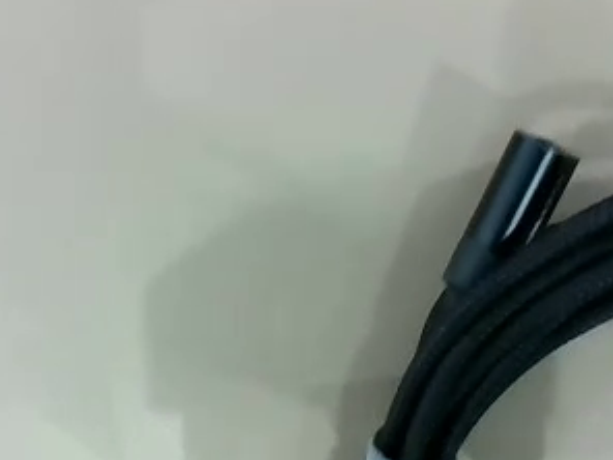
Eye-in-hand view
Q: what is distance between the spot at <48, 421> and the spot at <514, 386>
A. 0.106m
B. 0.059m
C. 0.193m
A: A
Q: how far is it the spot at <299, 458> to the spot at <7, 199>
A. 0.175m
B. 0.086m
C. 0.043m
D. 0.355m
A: B
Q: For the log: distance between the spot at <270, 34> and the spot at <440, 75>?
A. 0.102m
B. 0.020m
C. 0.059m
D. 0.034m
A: D
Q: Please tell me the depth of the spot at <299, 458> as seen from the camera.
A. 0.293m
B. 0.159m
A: B
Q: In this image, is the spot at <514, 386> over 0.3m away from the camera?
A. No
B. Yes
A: A
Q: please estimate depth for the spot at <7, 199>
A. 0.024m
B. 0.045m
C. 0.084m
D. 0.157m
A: D
